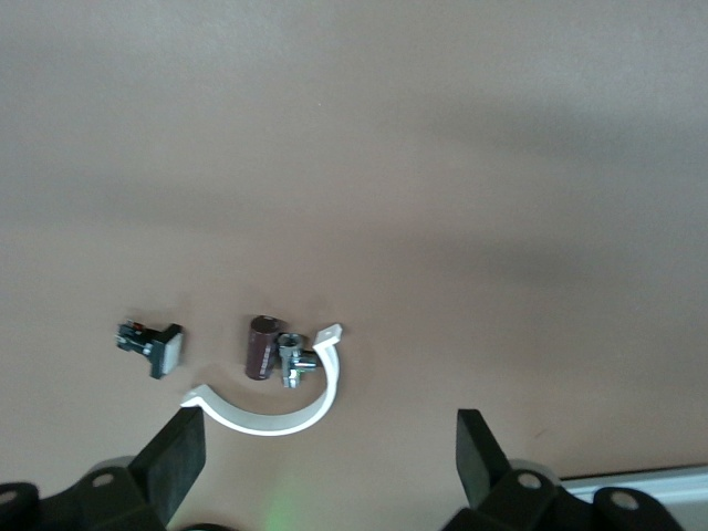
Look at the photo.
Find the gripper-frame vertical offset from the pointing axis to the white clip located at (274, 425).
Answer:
5.5 in down.
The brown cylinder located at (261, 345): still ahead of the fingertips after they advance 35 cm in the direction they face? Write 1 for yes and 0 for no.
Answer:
0
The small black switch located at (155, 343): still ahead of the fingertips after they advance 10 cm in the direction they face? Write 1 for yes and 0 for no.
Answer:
1
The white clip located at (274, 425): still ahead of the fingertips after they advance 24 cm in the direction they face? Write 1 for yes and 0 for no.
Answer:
1
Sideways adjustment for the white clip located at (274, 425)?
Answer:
3.3 in left.
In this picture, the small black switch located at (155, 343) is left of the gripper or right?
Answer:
Left.
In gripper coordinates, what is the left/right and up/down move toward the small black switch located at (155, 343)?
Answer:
7.5 in left and 1.3 in down.
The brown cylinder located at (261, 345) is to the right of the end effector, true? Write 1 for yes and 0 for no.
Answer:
0
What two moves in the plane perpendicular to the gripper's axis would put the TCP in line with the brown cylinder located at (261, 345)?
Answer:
3.3 in left and 1.3 in down.
